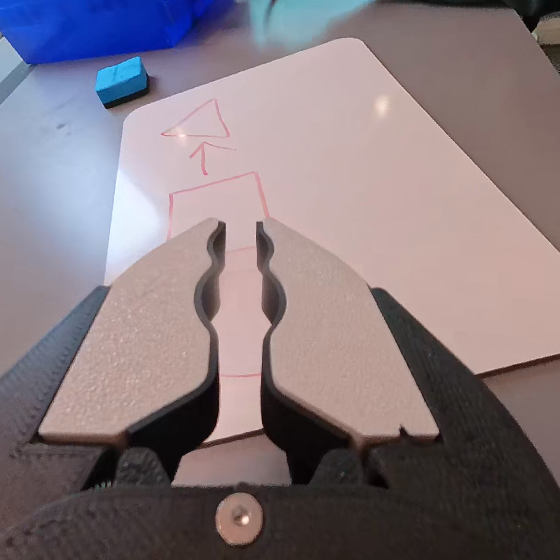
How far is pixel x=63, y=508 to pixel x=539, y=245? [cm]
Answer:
Around 21.2 cm, point to point.
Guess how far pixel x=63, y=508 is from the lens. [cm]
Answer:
Close to 5.1 cm.
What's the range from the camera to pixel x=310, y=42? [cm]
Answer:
Roughly 36.8 cm.
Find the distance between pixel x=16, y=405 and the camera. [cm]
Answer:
Looks like 6.5 cm.
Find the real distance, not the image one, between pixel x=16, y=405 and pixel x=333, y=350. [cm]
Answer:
About 5.8 cm, straight-line.
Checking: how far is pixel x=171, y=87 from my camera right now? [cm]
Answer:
The depth is 37.6 cm.
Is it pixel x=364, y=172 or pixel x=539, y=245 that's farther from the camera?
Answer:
Pixel x=364, y=172 sits farther back.
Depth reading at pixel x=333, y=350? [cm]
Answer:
That's 8.1 cm.
